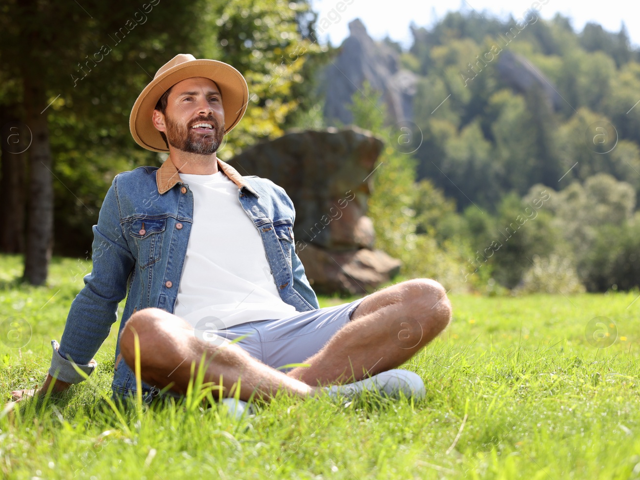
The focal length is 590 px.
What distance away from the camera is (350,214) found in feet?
32.2

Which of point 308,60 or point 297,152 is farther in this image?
point 308,60

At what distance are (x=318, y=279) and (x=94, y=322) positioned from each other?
21.4ft

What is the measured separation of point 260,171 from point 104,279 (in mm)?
7089

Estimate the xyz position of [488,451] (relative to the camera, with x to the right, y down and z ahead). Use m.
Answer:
(0.53, 0.67, 1.90)

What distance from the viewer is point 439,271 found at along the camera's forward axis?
16.2m

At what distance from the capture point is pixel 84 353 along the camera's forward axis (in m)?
2.65

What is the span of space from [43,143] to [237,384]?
25.0ft

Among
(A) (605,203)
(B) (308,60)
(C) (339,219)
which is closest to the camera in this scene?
(C) (339,219)

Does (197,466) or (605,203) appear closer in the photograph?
(197,466)

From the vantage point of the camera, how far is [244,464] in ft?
5.67

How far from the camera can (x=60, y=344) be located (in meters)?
2.68

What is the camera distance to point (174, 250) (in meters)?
2.69

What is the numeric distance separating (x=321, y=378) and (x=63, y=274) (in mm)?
8744

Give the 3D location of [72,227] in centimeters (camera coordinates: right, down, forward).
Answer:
(-657, -33, 1567)

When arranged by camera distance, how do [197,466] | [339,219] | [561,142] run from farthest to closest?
[561,142] > [339,219] > [197,466]

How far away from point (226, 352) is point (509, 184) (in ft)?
247

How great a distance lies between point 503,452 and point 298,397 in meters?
0.72

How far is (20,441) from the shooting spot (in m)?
1.87

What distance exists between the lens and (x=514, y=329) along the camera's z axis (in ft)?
18.8

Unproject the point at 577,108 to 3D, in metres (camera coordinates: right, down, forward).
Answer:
(34.54, -17.61, 80.10)

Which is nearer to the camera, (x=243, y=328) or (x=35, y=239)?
(x=243, y=328)

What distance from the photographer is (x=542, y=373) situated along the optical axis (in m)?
2.65
